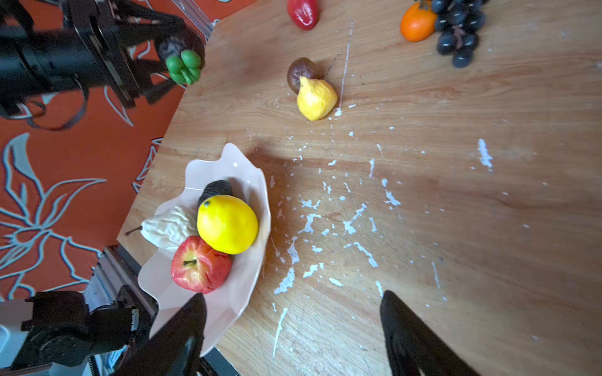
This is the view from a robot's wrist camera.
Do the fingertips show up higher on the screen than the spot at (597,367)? Yes.
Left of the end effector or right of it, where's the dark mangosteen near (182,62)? Should be left.
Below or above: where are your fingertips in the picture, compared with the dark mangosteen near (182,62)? In the picture, the fingertips are below the dark mangosteen near (182,62).
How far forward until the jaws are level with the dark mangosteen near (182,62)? Looks like 0.24 m.
